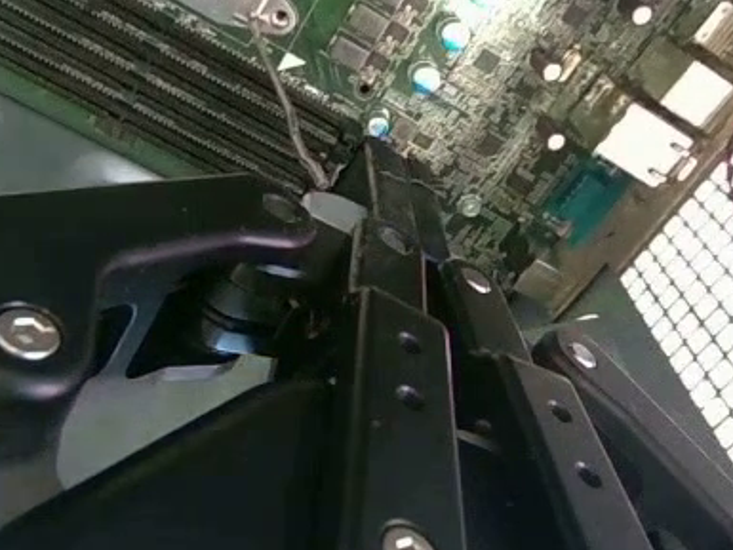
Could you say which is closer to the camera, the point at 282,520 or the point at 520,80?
the point at 282,520

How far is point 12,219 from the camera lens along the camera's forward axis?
0.081 meters

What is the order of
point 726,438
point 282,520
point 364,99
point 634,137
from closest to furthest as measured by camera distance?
point 282,520
point 726,438
point 634,137
point 364,99

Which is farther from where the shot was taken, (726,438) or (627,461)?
(726,438)

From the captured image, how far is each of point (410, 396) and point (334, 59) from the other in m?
0.155

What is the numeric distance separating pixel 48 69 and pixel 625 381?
18.3 centimetres

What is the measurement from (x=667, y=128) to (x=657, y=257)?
0.035 metres

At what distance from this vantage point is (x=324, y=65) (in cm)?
22.1

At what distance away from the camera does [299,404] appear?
0.084 m

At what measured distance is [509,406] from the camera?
94mm

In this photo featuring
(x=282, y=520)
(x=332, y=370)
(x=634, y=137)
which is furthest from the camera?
(x=634, y=137)

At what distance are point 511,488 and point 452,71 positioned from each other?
16.0 centimetres

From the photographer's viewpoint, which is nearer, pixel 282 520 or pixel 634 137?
pixel 282 520

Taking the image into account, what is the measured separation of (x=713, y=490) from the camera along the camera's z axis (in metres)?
0.101

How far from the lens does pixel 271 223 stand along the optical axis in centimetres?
10.5

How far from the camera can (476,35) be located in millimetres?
218

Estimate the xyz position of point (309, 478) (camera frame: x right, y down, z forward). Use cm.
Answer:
(-0.6, 2.0, 7.5)

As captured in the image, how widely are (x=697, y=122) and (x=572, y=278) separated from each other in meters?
0.058

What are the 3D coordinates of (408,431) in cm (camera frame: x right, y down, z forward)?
(0.4, 1.6, 7.8)

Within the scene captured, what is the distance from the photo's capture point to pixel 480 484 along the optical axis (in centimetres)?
8.6

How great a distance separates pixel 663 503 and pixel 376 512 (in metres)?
0.053

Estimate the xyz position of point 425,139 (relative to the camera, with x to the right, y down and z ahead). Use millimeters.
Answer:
(18, -42, 234)

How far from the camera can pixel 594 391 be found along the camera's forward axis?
111 mm
